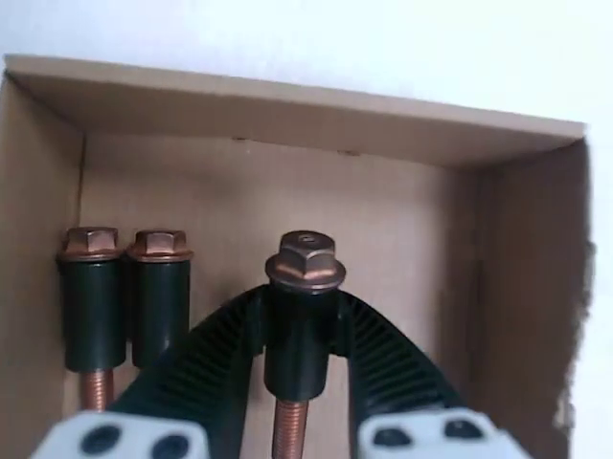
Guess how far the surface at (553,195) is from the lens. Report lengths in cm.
About 13 cm.
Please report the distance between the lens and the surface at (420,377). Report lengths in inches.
About 4 in.
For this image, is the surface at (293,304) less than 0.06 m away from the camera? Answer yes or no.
No.
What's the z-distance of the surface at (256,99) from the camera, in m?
About 0.11 m.
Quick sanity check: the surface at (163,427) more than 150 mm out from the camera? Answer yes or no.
No.
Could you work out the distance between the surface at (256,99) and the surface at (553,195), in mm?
About 93 mm.
